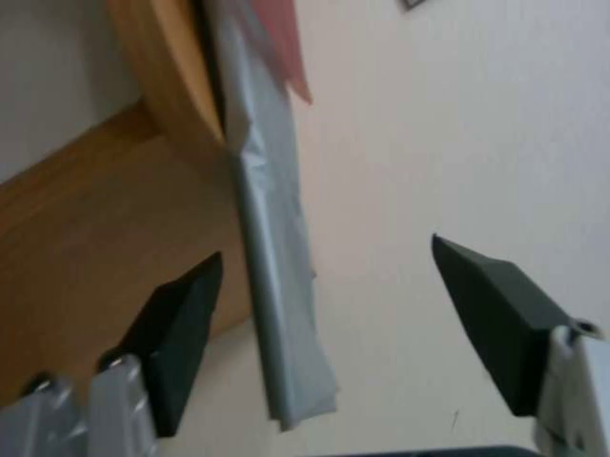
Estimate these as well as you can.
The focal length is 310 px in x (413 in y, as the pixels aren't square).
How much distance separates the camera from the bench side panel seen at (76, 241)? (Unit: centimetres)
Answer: 12.7 cm
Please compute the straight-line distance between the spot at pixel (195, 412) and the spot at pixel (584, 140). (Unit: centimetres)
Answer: 56.8 cm
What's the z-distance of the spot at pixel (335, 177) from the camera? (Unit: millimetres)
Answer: 429 mm
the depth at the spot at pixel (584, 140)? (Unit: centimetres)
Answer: 38.9 cm
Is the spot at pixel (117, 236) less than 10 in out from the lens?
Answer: yes
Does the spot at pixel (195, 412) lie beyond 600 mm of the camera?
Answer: no
